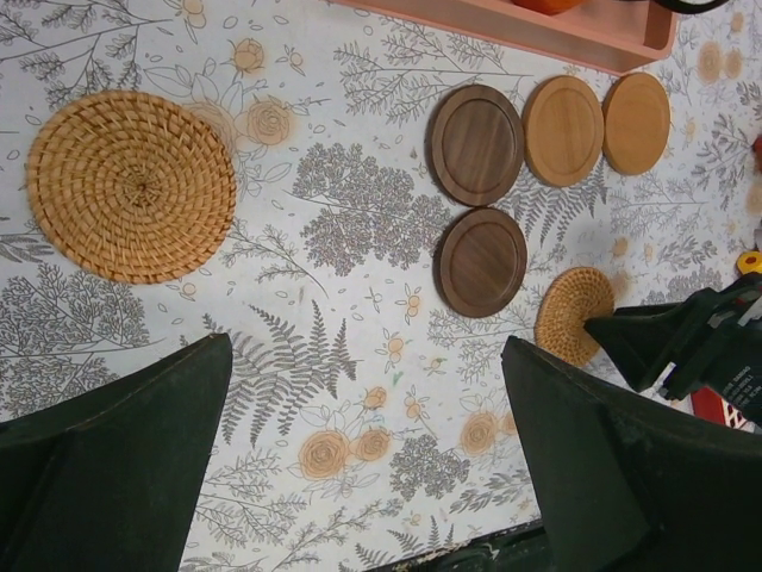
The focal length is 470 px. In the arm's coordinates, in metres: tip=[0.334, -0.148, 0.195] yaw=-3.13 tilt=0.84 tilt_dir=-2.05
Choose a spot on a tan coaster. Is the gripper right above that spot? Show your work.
Tan coaster: pixel (636, 106)
Going straight down, the gripper lands at: (245, 280)
Gap right in the image: about 0.352 m
Gap up in the image: about 0.141 m
Image right, in the arm's axes = (cos(yaw), sin(yaw)) = (cos(-3.13), sin(-3.13)) = (-1.000, -0.012)
Image up, in the arm's axes = (-sin(yaw), cos(yaw)) = (0.012, -1.000)
Move = gap right * image right + gap up * image up = 0.352 * (-1.000, -0.012) + 0.141 * (0.012, -1.000) = (-0.350, -0.145) m
Target = tip + move = (0.334, -0.148) + (-0.350, -0.145) = (-0.016, -0.293) m
Length of the move = sqrt((-0.350)^2 + (-0.145)^2) = 0.379 m
Lined up (within 0.02 m)? 0.379 >= 0.02, so no
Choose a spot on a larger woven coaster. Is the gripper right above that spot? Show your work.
Larger woven coaster: pixel (131, 178)
Going straight down, the gripper lands at: (245, 280)
Gap right in the image: about -0.062 m
Gap up in the image: about 0.062 m
Image right, in the arm's axes = (cos(yaw), sin(yaw)) = (cos(-3.13), sin(-3.13)) = (-1.000, -0.012)
Image up, in the arm's axes = (-sin(yaw), cos(yaw)) = (0.012, -1.000)
Move = gap right * image right + gap up * image up = -0.062 * (-1.000, -0.012) + 0.062 * (0.012, -1.000) = (0.063, -0.061) m
Target = tip + move = (0.334, -0.148) + (0.063, -0.061) = (0.397, -0.209) m
Length of the move = sqrt(0.063^2 + (-0.061)^2) = 0.088 m
Lined up (within 0.02 m)? 0.088 >= 0.02, so no
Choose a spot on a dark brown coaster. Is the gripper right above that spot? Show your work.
Dark brown coaster: pixel (474, 130)
Going straight down, the gripper lands at: (245, 280)
Gap right in the image: about 0.171 m
Gap up in the image: about 0.105 m
Image right, in the arm's axes = (cos(yaw), sin(yaw)) = (cos(-3.13), sin(-3.13)) = (-1.000, -0.012)
Image up, in the arm's axes = (-sin(yaw), cos(yaw)) = (0.012, -1.000)
Move = gap right * image right + gap up * image up = 0.171 * (-1.000, -0.012) + 0.105 * (0.012, -1.000) = (-0.170, -0.107) m
Target = tip + move = (0.334, -0.148) + (-0.170, -0.107) = (0.164, -0.255) m
Length of the move = sqrt((-0.170)^2 + (-0.107)^2) = 0.201 m
Lined up (within 0.02 m)? 0.201 >= 0.02, so no
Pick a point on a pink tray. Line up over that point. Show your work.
Pink tray: pixel (612, 36)
Going straight down, the gripper lands at: (245, 280)
Gap right in the image: about 0.297 m
Gap up in the image: about 0.189 m
Image right, in the arm's axes = (cos(yaw), sin(yaw)) = (cos(-3.13), sin(-3.13)) = (-1.000, -0.012)
Image up, in the arm's axes = (-sin(yaw), cos(yaw)) = (0.012, -1.000)
Move = gap right * image right + gap up * image up = 0.297 * (-1.000, -0.012) + 0.189 * (0.012, -1.000) = (-0.295, -0.193) m
Target = tip + move = (0.334, -0.148) + (-0.295, -0.193) = (0.039, -0.341) m
Length of the move = sqrt((-0.295)^2 + (-0.193)^2) = 0.353 m
Lined up before moving (within 0.02 m)? 0.353 >= 0.02, so no
